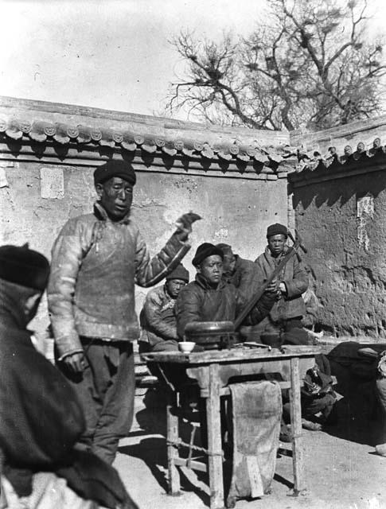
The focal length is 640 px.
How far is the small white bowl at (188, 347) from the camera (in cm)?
436.3
